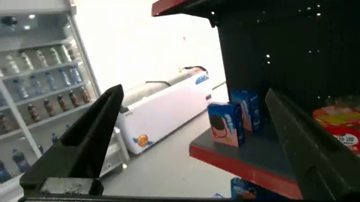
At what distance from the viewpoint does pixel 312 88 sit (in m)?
0.575

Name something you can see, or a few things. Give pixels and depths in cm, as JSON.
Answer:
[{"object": "blue cookie boxes", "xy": [228, 121], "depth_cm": 55.4}]

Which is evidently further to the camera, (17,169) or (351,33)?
(17,169)

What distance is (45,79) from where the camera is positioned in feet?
5.602

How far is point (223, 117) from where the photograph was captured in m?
0.563

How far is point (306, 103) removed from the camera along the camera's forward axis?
1.965ft

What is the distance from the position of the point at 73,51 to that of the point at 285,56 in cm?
190.1

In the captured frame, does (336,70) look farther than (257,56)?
No

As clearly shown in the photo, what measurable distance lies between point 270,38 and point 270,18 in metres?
0.061

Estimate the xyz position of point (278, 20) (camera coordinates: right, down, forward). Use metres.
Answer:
(0.302, -0.260, 0.575)

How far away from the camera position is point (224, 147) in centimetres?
58.8

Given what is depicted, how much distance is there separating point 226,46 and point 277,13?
8.27 inches

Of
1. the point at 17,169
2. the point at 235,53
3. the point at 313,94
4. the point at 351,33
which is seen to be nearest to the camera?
the point at 351,33

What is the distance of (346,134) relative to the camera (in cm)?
35.6

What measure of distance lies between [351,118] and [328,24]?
26.1 cm

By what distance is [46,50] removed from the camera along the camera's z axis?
66.97 inches

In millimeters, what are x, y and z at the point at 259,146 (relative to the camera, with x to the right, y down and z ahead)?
(233, 129, 552)

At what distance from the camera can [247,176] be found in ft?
1.637
